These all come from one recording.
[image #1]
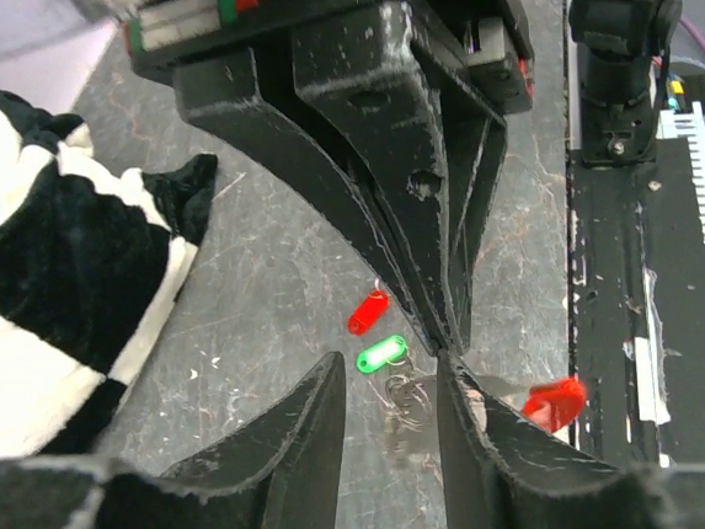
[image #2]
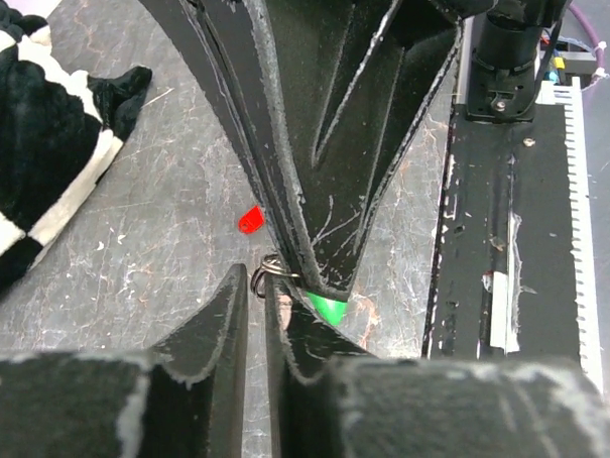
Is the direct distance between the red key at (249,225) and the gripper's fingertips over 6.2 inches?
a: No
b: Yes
b
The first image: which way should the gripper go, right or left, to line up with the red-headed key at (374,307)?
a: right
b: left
b
